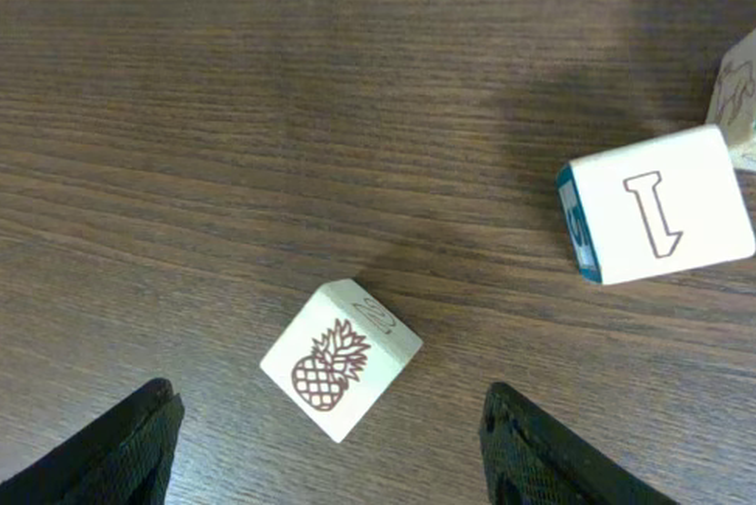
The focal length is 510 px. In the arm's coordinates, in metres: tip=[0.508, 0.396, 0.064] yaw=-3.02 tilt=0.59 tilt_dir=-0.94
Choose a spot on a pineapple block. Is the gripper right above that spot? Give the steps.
Pineapple block: pixel (346, 347)
Spot straight below the gripper: (370, 370)
Error right in the picture ≈ -0.006 m
Error up in the picture ≈ 0.006 m
Picture right, in the arm's axes = (cos(yaw), sin(yaw)) = (cos(-3.02), sin(-3.02)) = (-0.993, -0.121)
Picture up, in the arm's axes = (-sin(yaw), cos(yaw)) = (0.121, -0.993)
Move = error right × picture right + error up × picture up = -0.006 × (-0.993, -0.121) + 0.006 × (0.121, -0.993) = (0.007, -0.005) m
Target = tip + move = (0.508, 0.396) + (0.007, -0.005) = (0.515, 0.391) m
Distance to move = √(0.007² + (-0.005)²) = 0.009 m
Lined up (within 0.02 m)? 0.009 < 0.02, so yes
